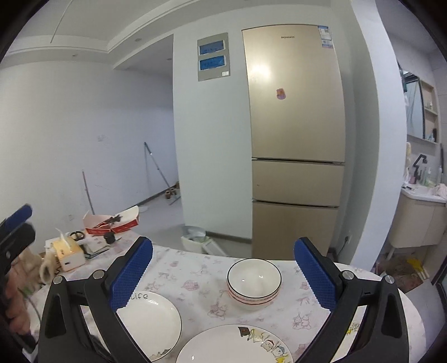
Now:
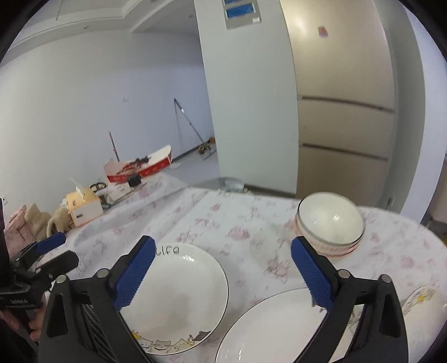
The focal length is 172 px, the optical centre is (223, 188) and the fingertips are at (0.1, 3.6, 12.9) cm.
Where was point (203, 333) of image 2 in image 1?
[166, 350]
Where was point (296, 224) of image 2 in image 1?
[227, 284]
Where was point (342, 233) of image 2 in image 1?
[264, 287]
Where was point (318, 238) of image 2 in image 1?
[242, 293]
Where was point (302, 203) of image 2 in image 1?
[234, 267]
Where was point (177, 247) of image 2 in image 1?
[146, 294]
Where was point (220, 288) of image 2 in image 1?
[176, 323]
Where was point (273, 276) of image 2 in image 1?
[214, 316]
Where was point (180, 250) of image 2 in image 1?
[148, 296]
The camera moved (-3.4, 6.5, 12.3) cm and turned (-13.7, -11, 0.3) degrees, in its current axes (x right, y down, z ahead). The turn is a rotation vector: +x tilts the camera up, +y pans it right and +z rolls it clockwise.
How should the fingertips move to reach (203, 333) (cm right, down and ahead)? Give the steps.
Match in image 1: (166, 350)
Lens distortion: too large to triangulate
Depth ≈ 15.8 cm
Right of the camera ≈ -2.6 cm
Down from the camera ≈ 18.3 cm
From the fingertips = (right, down, depth) − fingertips = (-2.6, 18.3, 15.8) − (0.1, 3.6, 12.9) = (-2.7, 14.7, 2.9) cm
Between the fingers? no
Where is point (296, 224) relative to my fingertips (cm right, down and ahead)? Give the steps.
Match in image 1: (227, 284)
Lens distortion: too large to triangulate
Depth ≈ 23.6 cm
Right of the camera ≈ 10.8 cm
Down from the camera ≈ 5.4 cm
From the fingertips = (right, down, depth) − fingertips = (10.8, 5.4, 23.6) − (0.1, 3.6, 12.9) = (10.7, 1.8, 10.7) cm
Between the fingers? no
